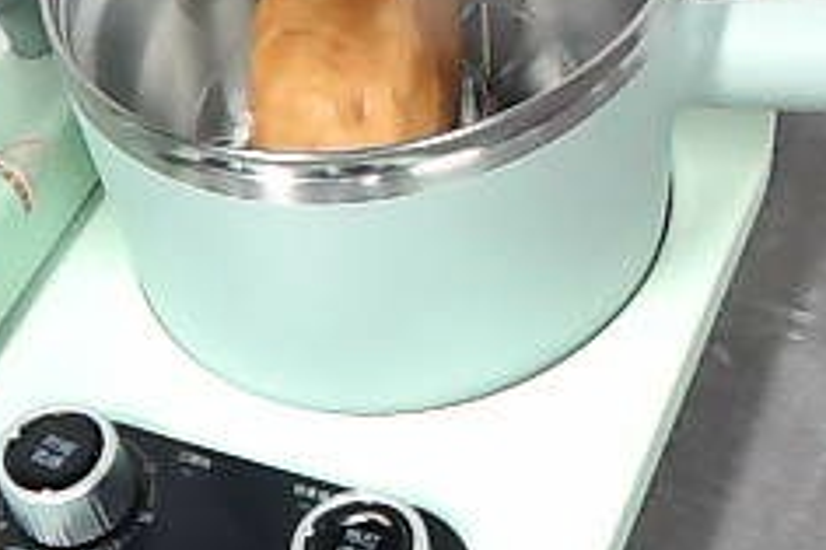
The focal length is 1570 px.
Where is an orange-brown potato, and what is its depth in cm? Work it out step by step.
Location: (355, 36)
Edges: (253, 43), (456, 31)
Size in the image = √((456 - 253)² + (43 - 31)²) = 203 px
Real size ≈ 5.1 cm
Distance from the camera = focal length · real size / size in the image = 1570 · 5.1 / 203 = 39.4 cm
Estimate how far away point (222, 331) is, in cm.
40.8
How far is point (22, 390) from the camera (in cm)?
44.1
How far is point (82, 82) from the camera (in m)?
0.374
